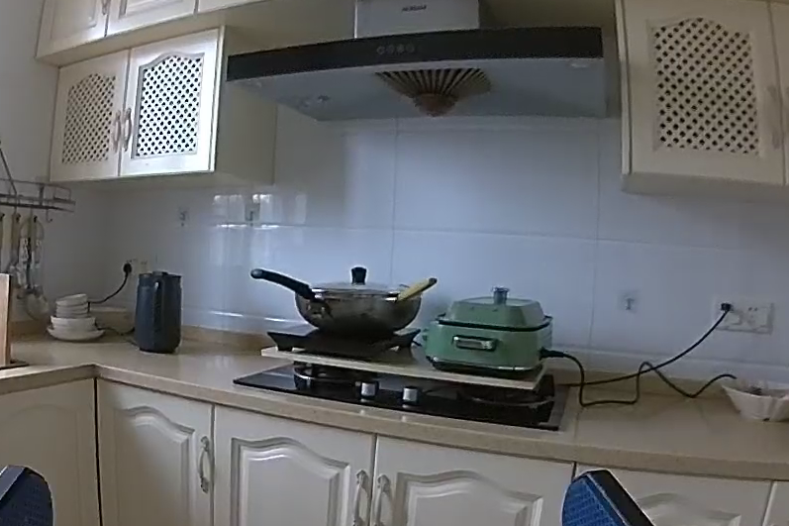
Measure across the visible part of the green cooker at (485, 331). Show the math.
True span ≈ 17.3 cm
Edges: (481, 374), (490, 293)
Span in the image = √((490 − 481)² + (374 − 293)²) = 81 px
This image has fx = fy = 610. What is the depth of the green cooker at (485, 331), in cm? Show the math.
Distance from the camera = focal length × true span ÷ span in the image = 610 × 17.3 ÷ 81 = 130.3 cm
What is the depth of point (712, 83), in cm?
107.5
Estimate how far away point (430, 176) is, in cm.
173.3
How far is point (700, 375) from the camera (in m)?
1.369
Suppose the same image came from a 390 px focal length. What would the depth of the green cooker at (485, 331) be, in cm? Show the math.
Distance from the camera = focal length × true span ÷ span in the image = 390 × 17.3 ÷ 81 = 83.3 cm
